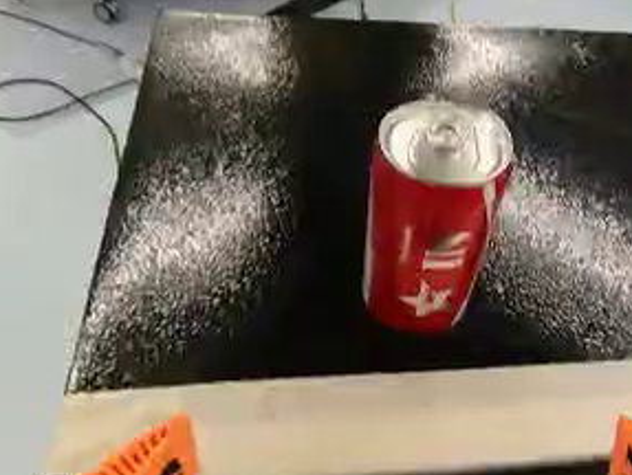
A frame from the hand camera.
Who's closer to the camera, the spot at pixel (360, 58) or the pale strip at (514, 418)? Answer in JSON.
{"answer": "pale strip at (514, 418)"}
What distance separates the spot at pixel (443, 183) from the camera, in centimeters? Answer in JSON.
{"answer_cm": 20.8}
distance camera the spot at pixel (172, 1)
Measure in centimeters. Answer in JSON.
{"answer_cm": 216.1}
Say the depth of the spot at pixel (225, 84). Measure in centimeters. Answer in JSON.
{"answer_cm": 42.3}
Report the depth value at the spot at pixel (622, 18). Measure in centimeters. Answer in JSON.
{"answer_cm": 223.8}
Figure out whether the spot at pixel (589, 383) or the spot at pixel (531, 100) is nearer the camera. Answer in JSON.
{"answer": "spot at pixel (589, 383)"}
